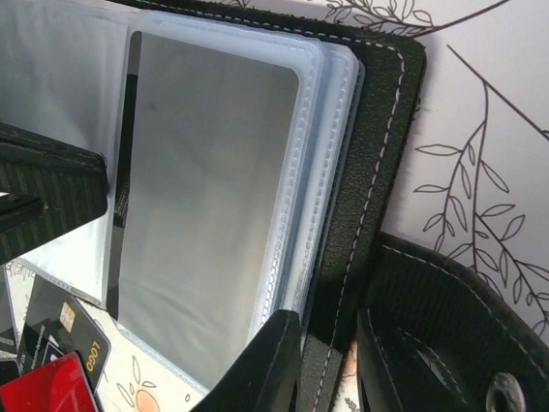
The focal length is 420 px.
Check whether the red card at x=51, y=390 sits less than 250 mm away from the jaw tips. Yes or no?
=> Yes
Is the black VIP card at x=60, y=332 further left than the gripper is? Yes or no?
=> Yes
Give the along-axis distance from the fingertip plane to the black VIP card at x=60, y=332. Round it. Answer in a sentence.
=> The remaining forward travel before the fingers are even with the black VIP card at x=60, y=332 is 5 cm.
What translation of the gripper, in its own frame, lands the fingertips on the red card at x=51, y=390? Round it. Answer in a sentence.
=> Measured from the fingertips in the gripper's own frame, the red card at x=51, y=390 lies 12 cm left, 9 cm down and 5 cm forward.
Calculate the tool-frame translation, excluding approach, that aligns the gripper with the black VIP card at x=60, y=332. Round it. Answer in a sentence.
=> To center the black VIP card at x=60, y=332 on the tool axis, the gripper moves 11 cm left and 6 cm down.
